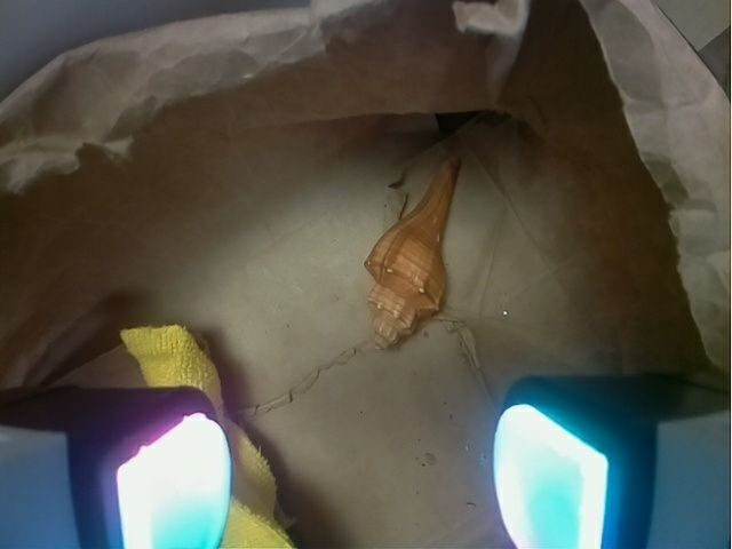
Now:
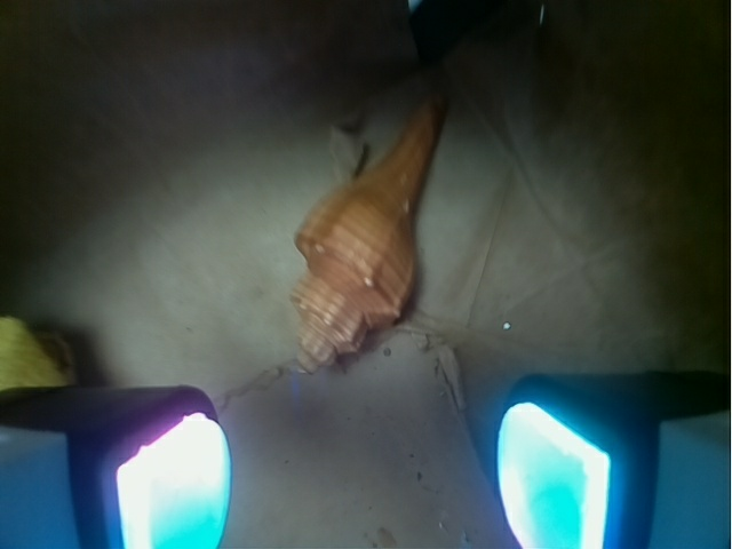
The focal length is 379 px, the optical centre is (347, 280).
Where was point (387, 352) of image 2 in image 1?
[425, 334]
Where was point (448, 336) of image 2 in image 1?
[467, 322]
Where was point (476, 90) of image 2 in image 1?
[480, 154]
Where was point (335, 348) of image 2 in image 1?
[399, 332]
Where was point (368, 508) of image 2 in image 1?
[418, 440]
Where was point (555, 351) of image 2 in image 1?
[538, 328]
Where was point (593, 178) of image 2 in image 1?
[559, 213]
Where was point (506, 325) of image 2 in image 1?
[504, 312]
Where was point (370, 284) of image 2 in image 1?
[422, 291]
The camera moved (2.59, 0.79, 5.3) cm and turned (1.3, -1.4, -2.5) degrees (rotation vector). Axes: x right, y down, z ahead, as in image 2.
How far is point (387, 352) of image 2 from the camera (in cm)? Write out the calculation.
In image 1: (425, 334)
Lens distortion: small
With the camera's turn undone = (425, 334) rotated by (-1.3, 1.4, 2.5) degrees = (432, 347)
Parallax in x = 432 - 387 = 45 px
Pixels from centre = 432 - 347 = 85 px
Depth = (focal length × move right - pixels from centre × move ahead) / parallax = (379 × 2.59 - 85 × 5.3) / 45 = (981.61 - 450.5) / 45 = 531.11 / 45 = 11.8 cm
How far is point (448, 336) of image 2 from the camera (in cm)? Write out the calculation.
In image 1: (467, 322)
Lens distortion: small
With the camera's turn undone = (467, 322) rotated by (-1.3, 1.4, 2.5) degrees = (475, 337)
Parallax in x = 475 - 448 = 27 px
Pixels from centre = 475 - 347 = 128 px
Depth = (focal length × move right - pixels from centre × move ahead) / parallax = (379 × 2.59 - 128 × 5.3) / 27 = (981.61 - 678.4) / 27 = 303.21 / 27 = 11.2 cm
